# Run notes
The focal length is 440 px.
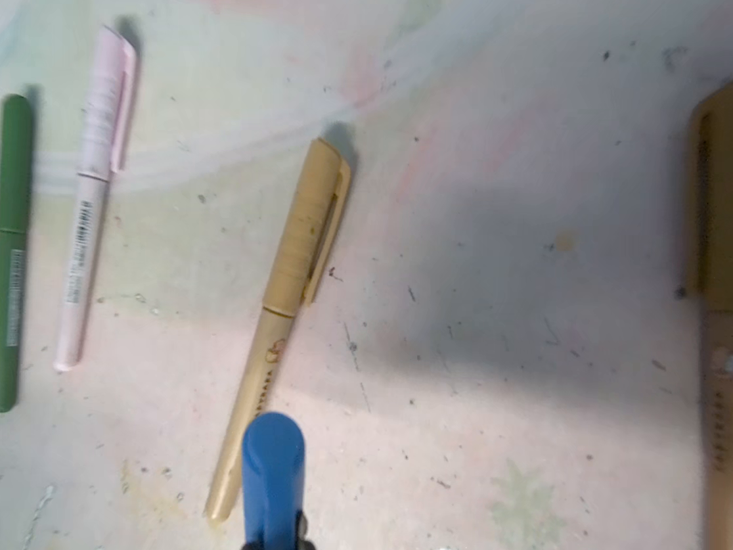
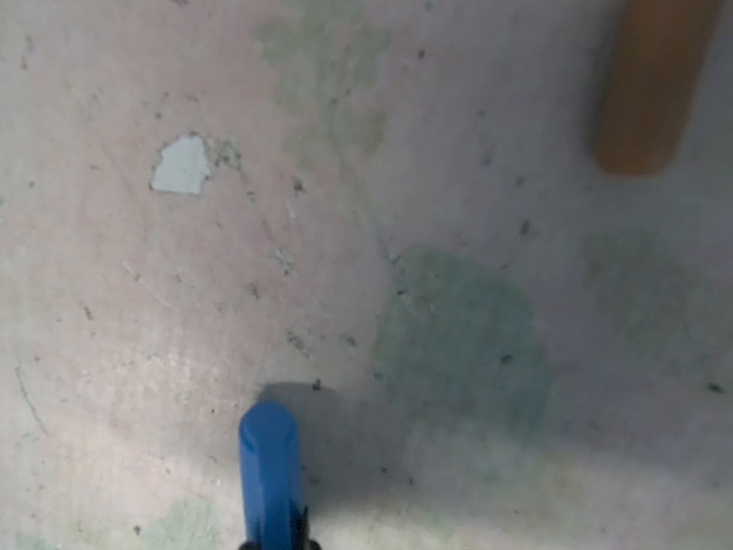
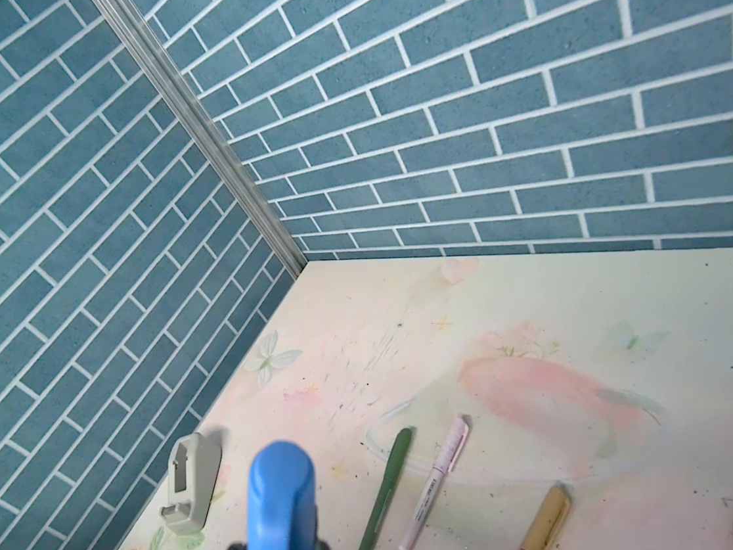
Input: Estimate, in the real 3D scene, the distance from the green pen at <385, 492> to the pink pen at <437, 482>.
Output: The distance separating the green pen at <385, 492> and the pink pen at <437, 482> is roughly 5.3 centimetres.
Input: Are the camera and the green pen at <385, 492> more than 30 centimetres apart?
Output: Yes.
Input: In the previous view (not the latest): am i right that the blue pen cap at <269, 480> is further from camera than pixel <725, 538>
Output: No.
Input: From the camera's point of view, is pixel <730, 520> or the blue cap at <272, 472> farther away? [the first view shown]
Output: Measured from the camera, the farther of the blue cap at <272, 472> and pixel <730, 520> is pixel <730, 520>.
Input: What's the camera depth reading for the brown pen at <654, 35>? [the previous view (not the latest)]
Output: The distance between the lens and the brown pen at <654, 35> is 7.5 centimetres.
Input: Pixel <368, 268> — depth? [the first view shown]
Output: Seen from the camera, pixel <368, 268> lies at a depth of 16.3 centimetres.
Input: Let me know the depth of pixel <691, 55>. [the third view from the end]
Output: The z-distance from the camera to pixel <691, 55> is 15.4 centimetres.
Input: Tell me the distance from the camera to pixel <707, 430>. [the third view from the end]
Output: The camera sees pixel <707, 430> at a depth of 14.2 centimetres.
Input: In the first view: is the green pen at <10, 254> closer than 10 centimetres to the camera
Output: No.
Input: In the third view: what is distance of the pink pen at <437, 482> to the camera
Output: Measured from the camera, the pink pen at <437, 482> is 45.2 centimetres away.
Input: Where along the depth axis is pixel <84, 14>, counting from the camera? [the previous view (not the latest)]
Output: The image puts pixel <84, 14> at a depth of 7.1 centimetres.
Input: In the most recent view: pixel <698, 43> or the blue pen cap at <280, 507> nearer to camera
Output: Comparing how far pixel <698, 43> and the blue pen cap at <280, 507> are from the camera, the nearer is the blue pen cap at <280, 507>.
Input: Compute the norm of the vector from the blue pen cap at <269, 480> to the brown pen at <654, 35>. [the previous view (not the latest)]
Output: The distance from the blue pen cap at <269, 480> to the brown pen at <654, 35> is 9.2 centimetres.
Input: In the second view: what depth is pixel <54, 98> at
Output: Along the camera's viewing axis, pixel <54, 98> is 7.4 centimetres out.
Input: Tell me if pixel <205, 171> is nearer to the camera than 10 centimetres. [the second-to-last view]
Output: Yes.
